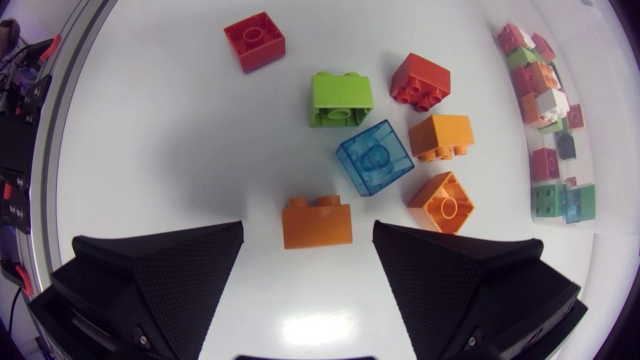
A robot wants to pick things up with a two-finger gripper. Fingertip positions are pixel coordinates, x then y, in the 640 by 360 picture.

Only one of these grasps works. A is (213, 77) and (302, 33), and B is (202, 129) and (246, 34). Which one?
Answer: A

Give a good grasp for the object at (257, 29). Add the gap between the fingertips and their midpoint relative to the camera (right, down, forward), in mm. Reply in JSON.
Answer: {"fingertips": [[220, 64], [290, 33]], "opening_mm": 55, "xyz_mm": [-39, -86, 141]}

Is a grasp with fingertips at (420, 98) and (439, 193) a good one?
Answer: No

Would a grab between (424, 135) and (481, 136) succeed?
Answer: No

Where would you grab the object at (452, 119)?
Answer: [[404, 114], [459, 164]]

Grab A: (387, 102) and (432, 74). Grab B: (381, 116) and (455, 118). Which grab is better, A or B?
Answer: A

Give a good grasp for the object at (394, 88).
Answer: [[383, 79], [440, 109]]

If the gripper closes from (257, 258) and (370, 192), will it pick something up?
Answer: Yes

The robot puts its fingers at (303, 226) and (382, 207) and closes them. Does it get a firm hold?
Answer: No

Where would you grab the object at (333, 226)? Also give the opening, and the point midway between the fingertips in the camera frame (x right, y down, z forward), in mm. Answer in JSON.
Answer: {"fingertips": [[310, 177], [316, 257]], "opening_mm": 46, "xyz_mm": [1, 28, 125]}

